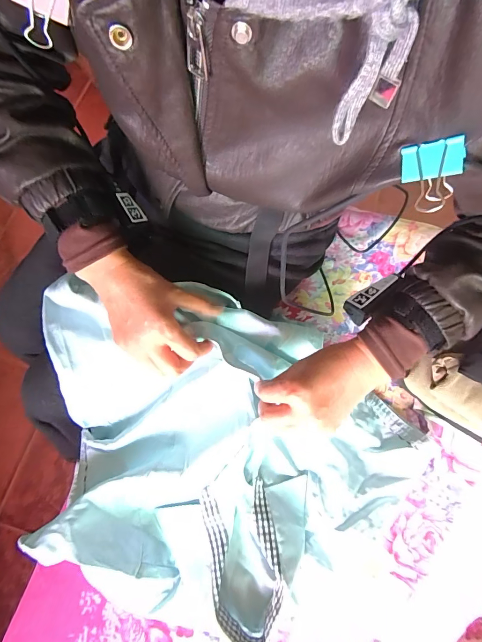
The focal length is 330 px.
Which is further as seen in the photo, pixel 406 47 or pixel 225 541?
pixel 225 541

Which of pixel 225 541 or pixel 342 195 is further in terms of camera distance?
pixel 225 541

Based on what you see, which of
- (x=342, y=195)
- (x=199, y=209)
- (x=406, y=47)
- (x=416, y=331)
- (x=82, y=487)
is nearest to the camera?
(x=406, y=47)

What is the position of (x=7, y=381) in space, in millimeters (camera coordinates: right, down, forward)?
(-679, 176, 1001)

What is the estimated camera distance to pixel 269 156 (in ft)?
0.788

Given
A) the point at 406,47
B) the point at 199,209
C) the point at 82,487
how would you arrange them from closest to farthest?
the point at 406,47 → the point at 199,209 → the point at 82,487

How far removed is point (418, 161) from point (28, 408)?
0.537 meters

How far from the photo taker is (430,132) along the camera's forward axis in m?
0.182

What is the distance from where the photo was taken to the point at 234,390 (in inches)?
16.77

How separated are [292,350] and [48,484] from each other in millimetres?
865

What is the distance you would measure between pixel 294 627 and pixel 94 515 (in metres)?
0.285

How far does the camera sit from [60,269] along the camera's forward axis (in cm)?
52.4

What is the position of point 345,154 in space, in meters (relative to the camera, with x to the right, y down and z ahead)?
(0.071, -0.113, 0.219)

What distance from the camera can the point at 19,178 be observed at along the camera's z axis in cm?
29.8

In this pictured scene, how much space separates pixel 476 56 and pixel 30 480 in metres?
1.161

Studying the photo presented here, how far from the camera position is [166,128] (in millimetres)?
218

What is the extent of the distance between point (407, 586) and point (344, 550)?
0.320ft

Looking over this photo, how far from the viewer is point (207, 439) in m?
0.428

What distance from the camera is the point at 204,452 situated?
422mm

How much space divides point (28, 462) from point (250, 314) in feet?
2.897

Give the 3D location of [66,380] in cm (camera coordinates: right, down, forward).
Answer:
(-22.2, 7.6, 43.8)

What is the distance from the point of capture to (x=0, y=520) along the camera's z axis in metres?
0.904

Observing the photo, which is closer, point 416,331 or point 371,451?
point 416,331
